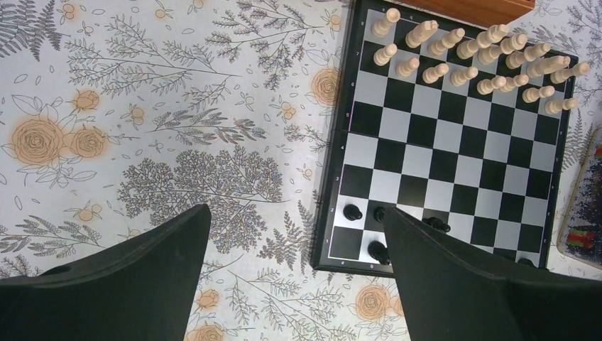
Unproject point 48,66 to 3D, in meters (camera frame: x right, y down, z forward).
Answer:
(-0.229, -0.097, 0.272)

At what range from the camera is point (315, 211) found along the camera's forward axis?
1.046ft

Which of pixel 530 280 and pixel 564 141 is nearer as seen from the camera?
pixel 530 280

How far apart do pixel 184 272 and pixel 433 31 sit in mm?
296

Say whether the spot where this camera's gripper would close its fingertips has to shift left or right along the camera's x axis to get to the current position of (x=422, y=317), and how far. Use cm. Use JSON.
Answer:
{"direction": "right", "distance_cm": 4.3}

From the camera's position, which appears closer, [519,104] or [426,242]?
[426,242]

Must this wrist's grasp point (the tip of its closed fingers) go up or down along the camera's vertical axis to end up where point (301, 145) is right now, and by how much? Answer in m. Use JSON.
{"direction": "up", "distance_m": 0.047}

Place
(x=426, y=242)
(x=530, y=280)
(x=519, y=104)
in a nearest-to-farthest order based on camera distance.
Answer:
(x=530, y=280), (x=426, y=242), (x=519, y=104)

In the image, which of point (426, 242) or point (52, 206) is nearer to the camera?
point (426, 242)

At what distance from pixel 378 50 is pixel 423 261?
0.834 feet

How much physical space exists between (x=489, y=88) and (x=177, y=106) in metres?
0.324

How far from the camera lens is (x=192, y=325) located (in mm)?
298

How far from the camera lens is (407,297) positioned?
11.8 centimetres

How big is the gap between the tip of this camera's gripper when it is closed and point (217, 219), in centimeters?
17.4

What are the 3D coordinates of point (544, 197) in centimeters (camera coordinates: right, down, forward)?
(28.2, 2.8, 35.2)

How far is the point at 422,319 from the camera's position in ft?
0.340

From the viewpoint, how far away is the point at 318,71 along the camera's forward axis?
0.317 metres

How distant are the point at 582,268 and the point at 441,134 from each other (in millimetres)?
269

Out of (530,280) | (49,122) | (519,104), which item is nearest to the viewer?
(530,280)

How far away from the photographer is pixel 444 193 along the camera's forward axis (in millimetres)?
327

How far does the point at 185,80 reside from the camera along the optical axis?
29.4 centimetres

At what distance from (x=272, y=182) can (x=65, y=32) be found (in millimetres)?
233

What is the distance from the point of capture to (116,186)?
0.932 ft

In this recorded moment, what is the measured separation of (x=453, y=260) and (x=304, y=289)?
0.258m

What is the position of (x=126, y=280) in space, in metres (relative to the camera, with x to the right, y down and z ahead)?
(-0.045, 0.027, 0.077)

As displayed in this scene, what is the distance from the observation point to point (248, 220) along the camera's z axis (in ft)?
1.006

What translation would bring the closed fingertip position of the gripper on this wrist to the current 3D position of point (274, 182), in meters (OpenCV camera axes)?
(-0.026, -0.010, 0.161)
